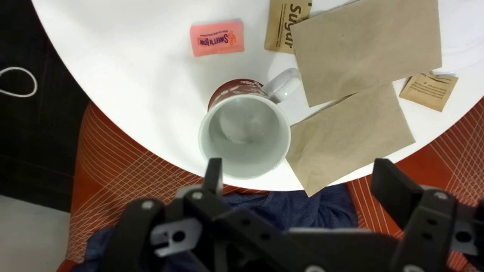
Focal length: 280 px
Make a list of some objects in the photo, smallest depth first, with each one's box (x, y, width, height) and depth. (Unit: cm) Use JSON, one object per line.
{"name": "brown sugar packet", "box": [264, 0, 48, 54], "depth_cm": 32.2}
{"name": "pink sweetener packet", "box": [190, 20, 55, 37], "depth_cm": 32.8}
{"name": "brown paper napkin", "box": [290, 0, 152, 106], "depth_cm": 34.2}
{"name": "brown sugar packet", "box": [399, 73, 59, 39], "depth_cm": 37.0}
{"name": "white and red mug", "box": [199, 68, 102, 111], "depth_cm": 37.5}
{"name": "brown paper napkin", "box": [286, 83, 129, 113], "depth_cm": 39.3}
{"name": "orange patterned chair", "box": [57, 100, 427, 172], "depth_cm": 68.9}
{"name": "dark blue cloth", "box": [71, 184, 287, 88], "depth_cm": 71.8}

